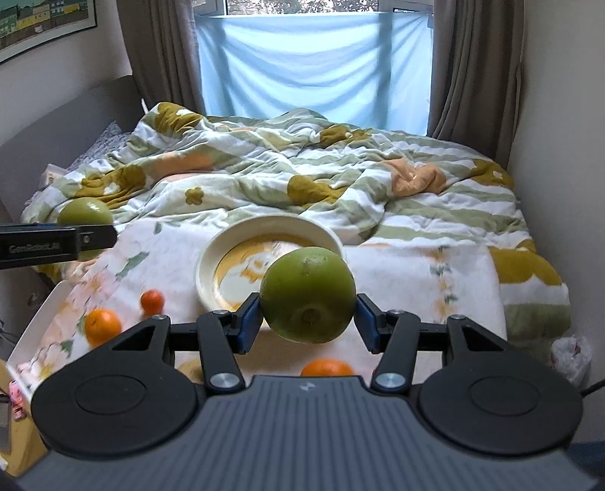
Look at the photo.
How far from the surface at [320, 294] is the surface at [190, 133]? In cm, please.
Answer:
107.6 cm
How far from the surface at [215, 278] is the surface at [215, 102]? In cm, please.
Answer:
150.4 cm
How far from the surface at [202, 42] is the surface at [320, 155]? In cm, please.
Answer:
107.0 cm
